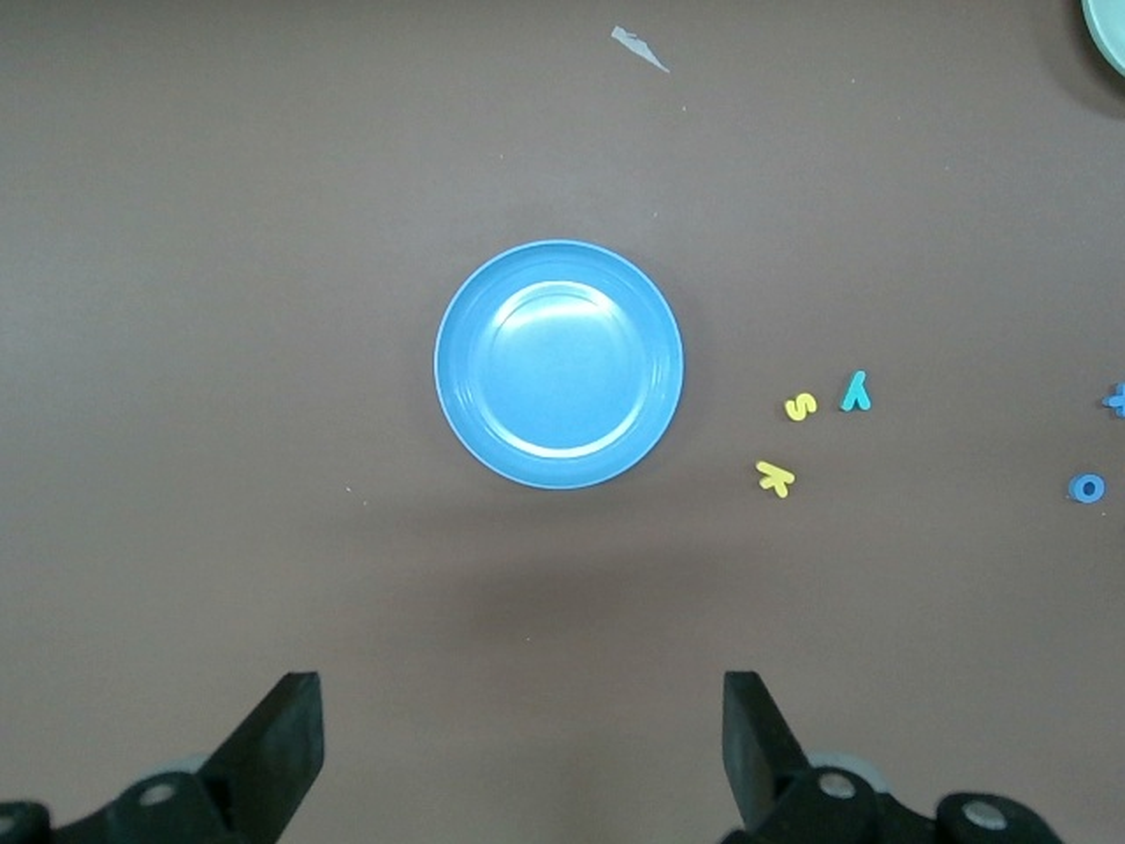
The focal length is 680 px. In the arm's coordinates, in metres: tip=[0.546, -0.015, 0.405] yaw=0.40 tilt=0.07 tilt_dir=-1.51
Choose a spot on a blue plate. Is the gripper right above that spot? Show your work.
Blue plate: pixel (559, 352)
Where the gripper would land: (567, 428)
Gap right in the image ≈ -0.005 m
Gap up in the image ≈ 0.062 m
Image right, in the arm's axes = (cos(yaw), sin(yaw)) = (cos(0.40), sin(0.40)) = (0.921, 0.389)
Image up, in the arm's axes = (-sin(yaw), cos(yaw)) = (-0.389, 0.921)
Move = gap right * image right + gap up * image up = -0.005 * (0.921, 0.389) + 0.062 * (-0.389, 0.921) = (-0.029, 0.055) m
New position = tip + move = (0.546, -0.015) + (-0.029, 0.055) = (0.517, 0.040) m
Distance to move = sqrt((-0.029)^2 + 0.055^2) = 0.062 m
Lined up (within 0.02 m)? 0.062 >= 0.02, so no
